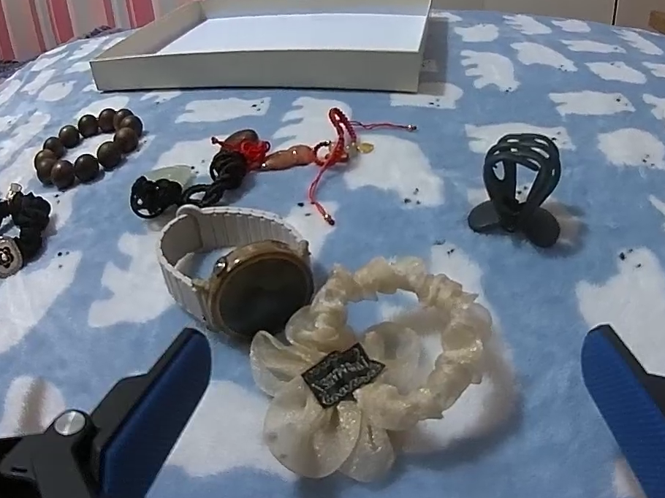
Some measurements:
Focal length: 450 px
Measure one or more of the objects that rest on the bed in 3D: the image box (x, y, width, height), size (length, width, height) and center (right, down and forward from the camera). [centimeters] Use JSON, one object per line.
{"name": "cream scrunchie", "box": [251, 258, 241, 223], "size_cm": [8.5, 6.3, 3.4], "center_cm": [1.2, 3.9, 14.9]}

